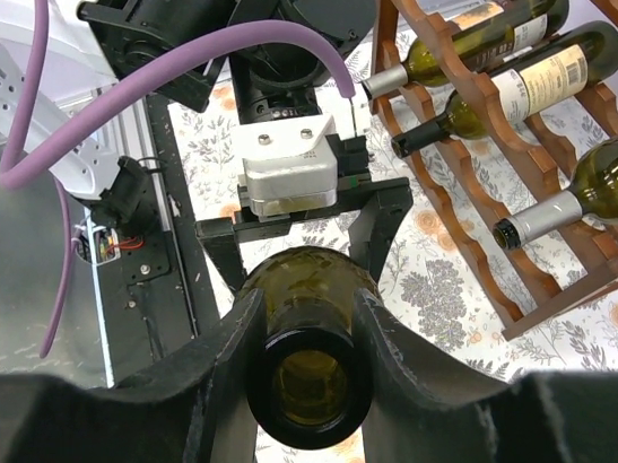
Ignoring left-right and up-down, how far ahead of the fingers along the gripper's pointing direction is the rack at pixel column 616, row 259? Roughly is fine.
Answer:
13 centimetres
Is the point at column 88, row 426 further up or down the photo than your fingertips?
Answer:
down
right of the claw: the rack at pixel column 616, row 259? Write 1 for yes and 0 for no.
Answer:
1
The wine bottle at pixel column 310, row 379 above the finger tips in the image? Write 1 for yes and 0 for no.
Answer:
0
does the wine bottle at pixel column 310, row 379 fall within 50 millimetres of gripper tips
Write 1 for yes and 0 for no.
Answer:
1
